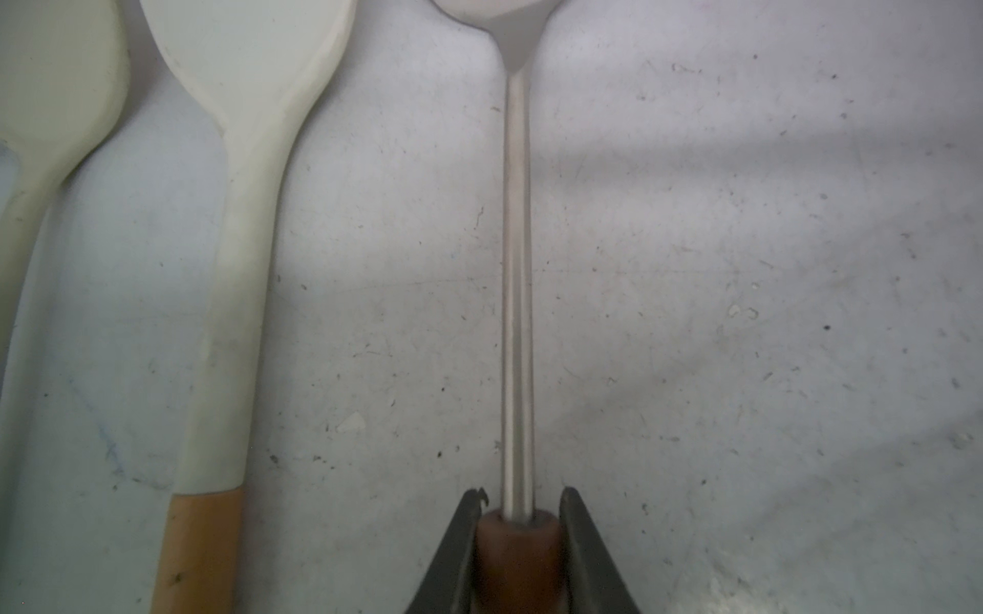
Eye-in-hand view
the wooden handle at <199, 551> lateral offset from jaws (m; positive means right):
-0.08
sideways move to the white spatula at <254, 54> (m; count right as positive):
-0.09
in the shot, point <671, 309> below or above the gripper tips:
above
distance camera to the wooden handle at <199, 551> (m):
0.09
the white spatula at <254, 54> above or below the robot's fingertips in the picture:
above
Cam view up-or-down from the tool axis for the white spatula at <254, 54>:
up
